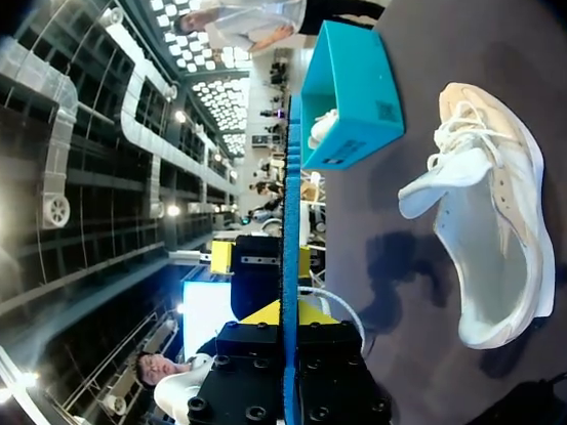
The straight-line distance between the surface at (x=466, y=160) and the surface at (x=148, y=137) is 6.77 m.
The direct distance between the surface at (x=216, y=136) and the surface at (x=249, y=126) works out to 1.54 m.
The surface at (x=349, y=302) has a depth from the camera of 0.64 m.
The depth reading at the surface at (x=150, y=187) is 5.57 m.
